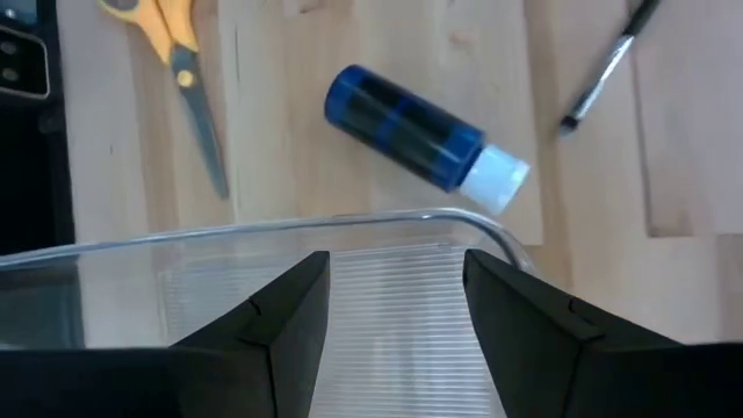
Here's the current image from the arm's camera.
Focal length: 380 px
How wide is the blue paint tube at (405, 128), so I know how far to open the claw? A rough figure will do.
3 centimetres
Roughly how far is the thin dark-handled paintbrush at (611, 65) from the blue paint tube at (405, 128) in the actual scene? A rough figure will do.
10 centimetres
Give an estimate of the overall length of the blue paint tube at (405, 128). A rough figure will do.
10 centimetres
